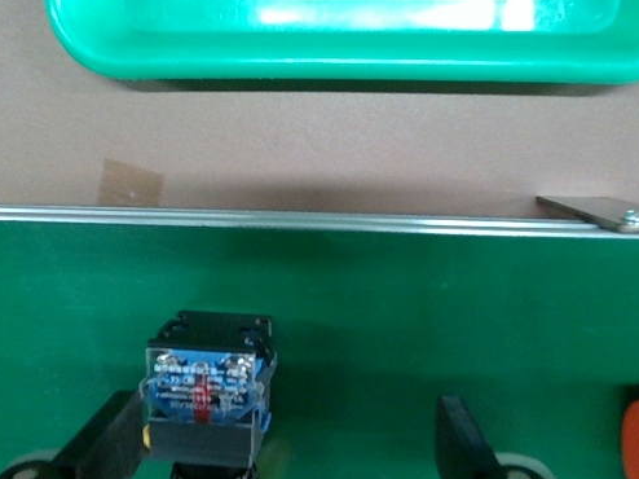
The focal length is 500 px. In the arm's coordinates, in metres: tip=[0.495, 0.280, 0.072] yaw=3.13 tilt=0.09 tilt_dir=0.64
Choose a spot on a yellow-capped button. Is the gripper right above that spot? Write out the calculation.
Yellow-capped button: at (210, 385)
Where the gripper would land: (297, 392)
Error right in the picture ≈ -0.021 m
Error up in the picture ≈ 0.018 m
Picture right, in the arm's axes = (cos(yaw), sin(yaw)) = (cos(3.13), sin(3.13)) = (-1.000, 0.012)
Picture up, in the arm's axes = (-sin(yaw), cos(yaw)) = (-0.012, -1.000)
Move = error right · picture right + error up · picture up = -0.021 · (-1.000, 0.012) + 0.018 · (-0.012, -1.000) = (0.021, -0.018) m
Target = tip + move = (0.495, 0.280) + (0.021, -0.018) = (0.516, 0.262) m
Distance to move = √(0.021² + (-0.018)²) = 0.028 m
Lined up (within 0.02 m)? 0.028 ≥ 0.02, so no
